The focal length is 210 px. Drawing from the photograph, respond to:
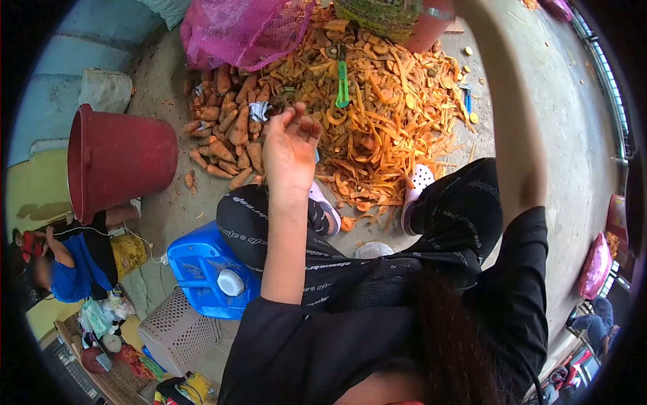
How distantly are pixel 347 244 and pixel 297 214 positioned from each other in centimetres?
51.3

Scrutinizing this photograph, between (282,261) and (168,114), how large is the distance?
1032 mm

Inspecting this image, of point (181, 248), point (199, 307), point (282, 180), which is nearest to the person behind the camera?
point (282, 180)

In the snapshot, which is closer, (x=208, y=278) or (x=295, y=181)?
(x=295, y=181)

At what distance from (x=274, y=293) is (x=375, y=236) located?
50.8 centimetres

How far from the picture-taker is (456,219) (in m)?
0.325

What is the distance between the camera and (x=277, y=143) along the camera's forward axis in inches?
9.18

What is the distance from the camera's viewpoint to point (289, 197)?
248 millimetres

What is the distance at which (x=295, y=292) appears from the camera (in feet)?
1.047

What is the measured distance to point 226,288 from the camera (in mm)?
449

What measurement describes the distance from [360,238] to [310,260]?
0.404 metres

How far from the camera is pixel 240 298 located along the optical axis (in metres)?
0.483

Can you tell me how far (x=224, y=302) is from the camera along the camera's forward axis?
18.87 inches

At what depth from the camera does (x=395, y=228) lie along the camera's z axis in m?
0.717

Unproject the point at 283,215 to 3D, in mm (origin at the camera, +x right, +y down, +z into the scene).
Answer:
(-52, 15, 258)

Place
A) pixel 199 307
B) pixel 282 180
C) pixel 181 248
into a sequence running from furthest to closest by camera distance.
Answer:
pixel 199 307 → pixel 181 248 → pixel 282 180

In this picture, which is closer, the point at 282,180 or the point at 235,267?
the point at 282,180

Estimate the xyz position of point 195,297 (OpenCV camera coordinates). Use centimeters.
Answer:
(-40.9, 29.7, 51.1)

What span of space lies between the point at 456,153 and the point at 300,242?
0.651 metres

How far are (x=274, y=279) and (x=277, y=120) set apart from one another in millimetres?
224

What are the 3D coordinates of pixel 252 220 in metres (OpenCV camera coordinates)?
(-0.112, 0.027, 0.307)

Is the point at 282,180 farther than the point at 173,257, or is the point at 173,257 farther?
the point at 173,257

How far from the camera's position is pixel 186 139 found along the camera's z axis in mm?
761
